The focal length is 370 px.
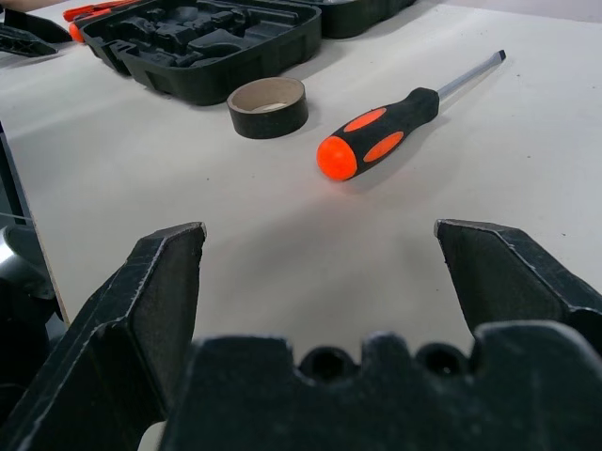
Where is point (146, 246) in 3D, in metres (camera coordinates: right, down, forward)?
(-0.030, 0.005, 0.075)

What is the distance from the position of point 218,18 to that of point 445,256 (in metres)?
0.346

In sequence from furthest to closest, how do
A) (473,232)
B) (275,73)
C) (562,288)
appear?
(275,73) → (473,232) → (562,288)

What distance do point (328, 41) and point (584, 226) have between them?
10.77 inches

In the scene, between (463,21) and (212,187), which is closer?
(212,187)

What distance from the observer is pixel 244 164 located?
0.726 feet

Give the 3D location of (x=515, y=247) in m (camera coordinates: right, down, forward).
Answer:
(0.043, 0.005, 0.071)

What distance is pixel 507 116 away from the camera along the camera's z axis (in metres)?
0.217

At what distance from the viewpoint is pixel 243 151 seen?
232 mm

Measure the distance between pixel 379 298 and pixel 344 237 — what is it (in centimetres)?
3.8

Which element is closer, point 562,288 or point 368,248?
point 562,288

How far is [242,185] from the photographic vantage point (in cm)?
20.7

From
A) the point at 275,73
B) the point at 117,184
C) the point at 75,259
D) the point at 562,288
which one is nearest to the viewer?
the point at 562,288

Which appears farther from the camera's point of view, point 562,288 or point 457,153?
point 457,153

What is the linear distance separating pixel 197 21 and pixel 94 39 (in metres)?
0.102

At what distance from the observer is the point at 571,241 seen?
0.147 m

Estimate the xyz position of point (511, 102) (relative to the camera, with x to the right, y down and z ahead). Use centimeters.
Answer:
(13.4, -7.5, 22.8)

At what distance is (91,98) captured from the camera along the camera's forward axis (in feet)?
1.112

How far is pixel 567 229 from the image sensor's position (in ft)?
0.498

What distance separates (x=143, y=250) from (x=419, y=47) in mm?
310

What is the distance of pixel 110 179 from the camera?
0.231 meters

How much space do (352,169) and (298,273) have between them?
0.200 ft

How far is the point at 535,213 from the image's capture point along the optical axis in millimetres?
161
